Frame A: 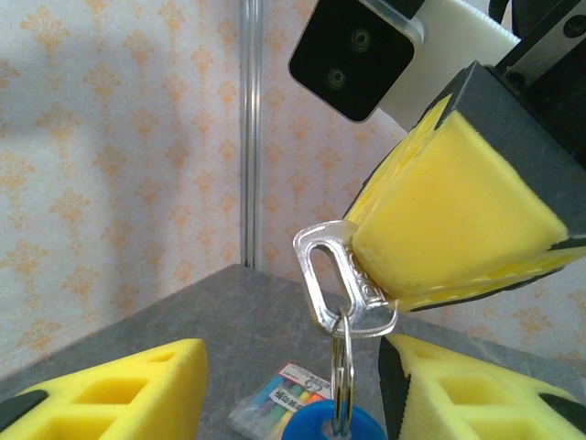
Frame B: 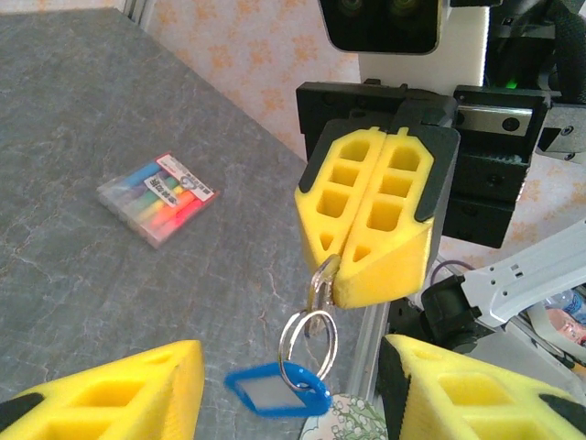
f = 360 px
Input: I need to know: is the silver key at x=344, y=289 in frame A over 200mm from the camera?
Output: no
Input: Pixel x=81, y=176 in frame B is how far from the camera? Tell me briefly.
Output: I'd say 432mm.
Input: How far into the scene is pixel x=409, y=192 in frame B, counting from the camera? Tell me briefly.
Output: Roughly 121mm from the viewpoint.
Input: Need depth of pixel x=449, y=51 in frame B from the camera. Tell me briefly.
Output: It's 138mm away.
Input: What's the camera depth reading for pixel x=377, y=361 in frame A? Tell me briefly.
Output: 568mm from the camera.
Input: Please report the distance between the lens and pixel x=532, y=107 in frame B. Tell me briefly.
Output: 137mm.
